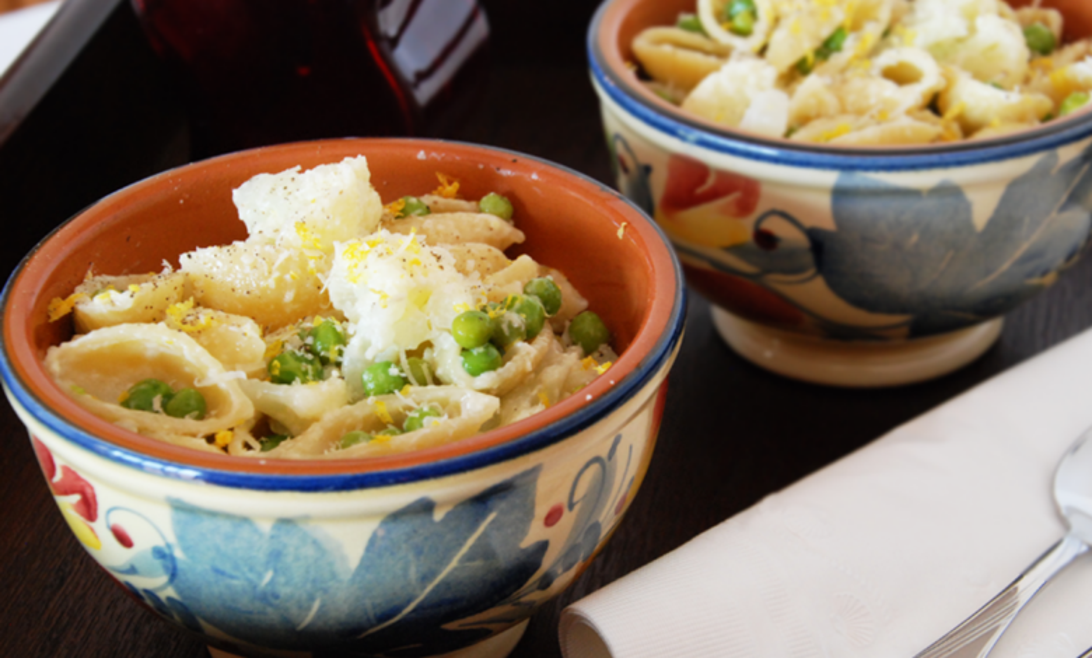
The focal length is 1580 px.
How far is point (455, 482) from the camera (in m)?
0.26
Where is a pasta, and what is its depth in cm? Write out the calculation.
Position in the image: (335, 325)
Opposite edges: (49, 350), (587, 304)
Apparent size = √((587 - 49)² + (350 - 304)²) = 540 px
Actual size ≈ 10.6 cm
Distance = focal length · actual size / apparent size = 1580 · 10.6 / 540 = 31.0 cm
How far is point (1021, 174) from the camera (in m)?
0.36
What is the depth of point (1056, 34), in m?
0.45
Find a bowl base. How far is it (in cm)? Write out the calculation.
Position in the image: (853, 354)
Opposite edges: (724, 340), (993, 343)
Apparent size = √((993 - 724)² + (343 - 340)²) = 269 px
Actual size ≈ 7.1 cm
Distance = focal length · actual size / apparent size = 1580 · 7.1 / 269 = 41.7 cm
